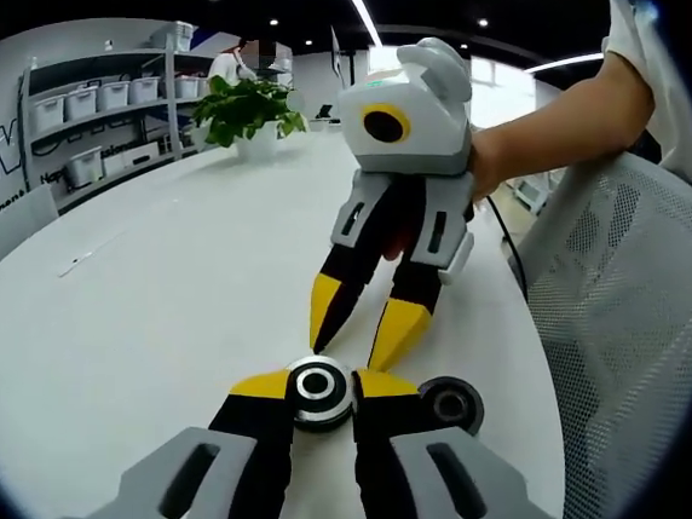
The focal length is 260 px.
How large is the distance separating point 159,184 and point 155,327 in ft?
2.09

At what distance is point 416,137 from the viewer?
125 mm

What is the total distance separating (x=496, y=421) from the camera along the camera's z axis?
109mm

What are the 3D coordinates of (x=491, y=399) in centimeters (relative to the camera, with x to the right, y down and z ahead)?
(9.2, 8.7, 12.3)

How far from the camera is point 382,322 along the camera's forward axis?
131 mm

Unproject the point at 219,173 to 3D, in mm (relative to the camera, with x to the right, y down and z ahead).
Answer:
(-346, -236, 615)

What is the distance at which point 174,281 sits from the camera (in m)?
0.21

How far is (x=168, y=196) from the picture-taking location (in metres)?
0.46

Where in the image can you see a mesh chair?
(629,311)

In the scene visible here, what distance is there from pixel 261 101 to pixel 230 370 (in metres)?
0.74

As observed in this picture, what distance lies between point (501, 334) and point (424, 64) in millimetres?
194

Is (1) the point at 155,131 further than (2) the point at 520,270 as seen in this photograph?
Yes

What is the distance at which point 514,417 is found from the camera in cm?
10.9

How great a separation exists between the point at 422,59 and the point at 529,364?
21.2 cm

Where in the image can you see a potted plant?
[244, 108]

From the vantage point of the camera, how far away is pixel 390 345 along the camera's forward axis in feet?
0.41

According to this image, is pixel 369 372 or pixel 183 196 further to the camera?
pixel 183 196

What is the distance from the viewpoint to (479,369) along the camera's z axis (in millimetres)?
144

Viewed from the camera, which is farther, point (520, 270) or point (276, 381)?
point (520, 270)
